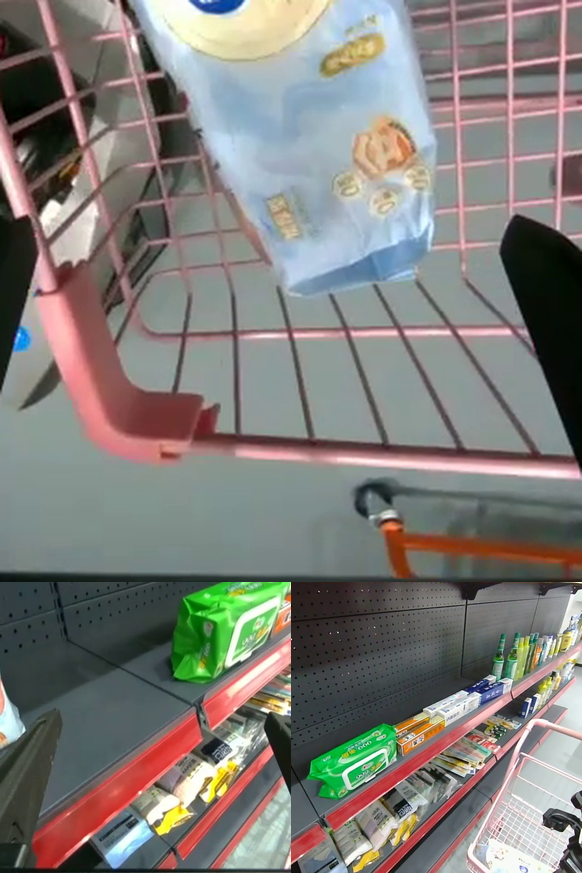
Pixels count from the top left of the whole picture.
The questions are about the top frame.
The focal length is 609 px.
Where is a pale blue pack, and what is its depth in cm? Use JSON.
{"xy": [275, 93], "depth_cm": 20.8}
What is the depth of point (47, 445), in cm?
125.5
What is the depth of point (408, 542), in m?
1.24
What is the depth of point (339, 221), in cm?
22.1
